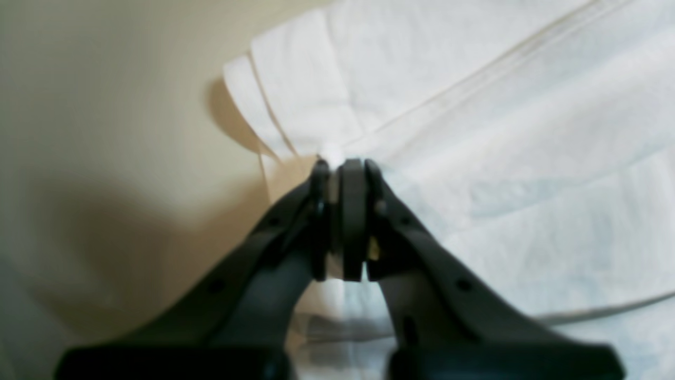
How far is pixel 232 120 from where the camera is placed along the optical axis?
156 millimetres

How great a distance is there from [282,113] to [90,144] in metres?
0.143

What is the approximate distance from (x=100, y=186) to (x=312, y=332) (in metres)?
0.171

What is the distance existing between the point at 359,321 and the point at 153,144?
0.514ft

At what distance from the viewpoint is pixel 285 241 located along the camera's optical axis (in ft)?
0.267

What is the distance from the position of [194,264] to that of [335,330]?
10.2 centimetres

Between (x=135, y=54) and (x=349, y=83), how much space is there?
12.9 cm

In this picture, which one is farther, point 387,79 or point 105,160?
point 105,160

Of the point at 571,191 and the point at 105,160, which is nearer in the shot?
the point at 571,191

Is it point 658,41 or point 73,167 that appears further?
point 73,167

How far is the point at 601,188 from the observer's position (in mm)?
114

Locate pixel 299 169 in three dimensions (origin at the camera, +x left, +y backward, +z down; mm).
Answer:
(23, -149, -12)

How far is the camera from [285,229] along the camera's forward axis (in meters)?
0.083

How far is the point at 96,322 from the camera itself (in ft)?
0.720

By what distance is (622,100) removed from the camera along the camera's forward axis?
4.29 inches

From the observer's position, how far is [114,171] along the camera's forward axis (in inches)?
7.29

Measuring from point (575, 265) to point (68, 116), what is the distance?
0.297m

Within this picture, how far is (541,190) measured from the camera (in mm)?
121

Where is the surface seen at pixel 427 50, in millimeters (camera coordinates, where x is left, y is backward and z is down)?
(-37, -126, -63)

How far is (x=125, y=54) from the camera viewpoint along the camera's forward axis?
0.543 feet

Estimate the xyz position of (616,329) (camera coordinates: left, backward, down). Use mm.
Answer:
(-115, -118, 57)
